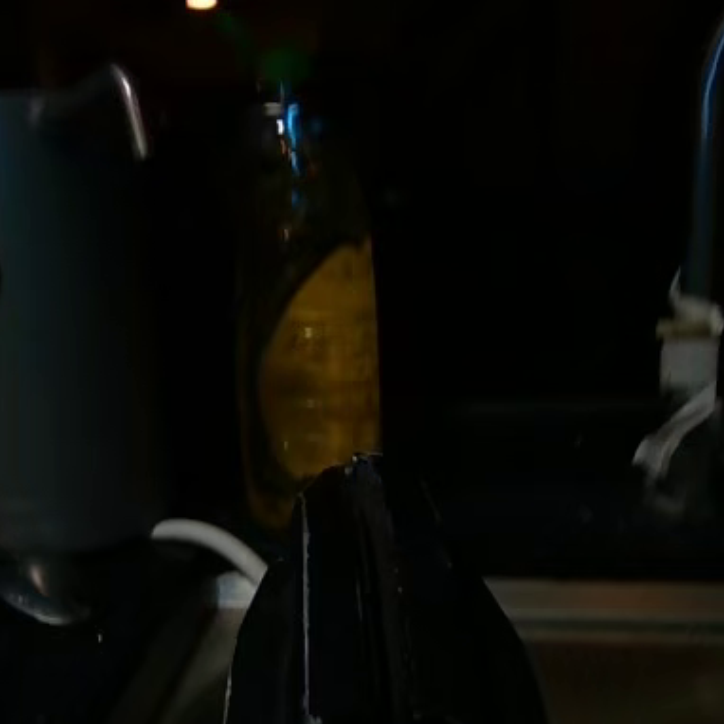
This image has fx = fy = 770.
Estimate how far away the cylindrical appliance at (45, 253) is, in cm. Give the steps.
True span: about 23.3 cm
Edges: (9, 94), (112, 542)
Span in the image = sqrt((112 - 9)^2 + (542 - 94)^2) = 460 px
Depth = focal length * true span / span in the image = 770 * 23.3 / 460 = 39.0 cm
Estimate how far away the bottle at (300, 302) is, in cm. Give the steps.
True span: about 7.5 cm
Edges: (241, 305), (374, 300)
Span in the image = sqrt((374 - 241)^2 + (305 - 300)^2) = 133 px
Depth = focal length * true span / span in the image = 770 * 7.5 / 133 = 43.4 cm
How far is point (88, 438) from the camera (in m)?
0.402
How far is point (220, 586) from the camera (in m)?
0.412
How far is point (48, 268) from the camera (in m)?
0.378
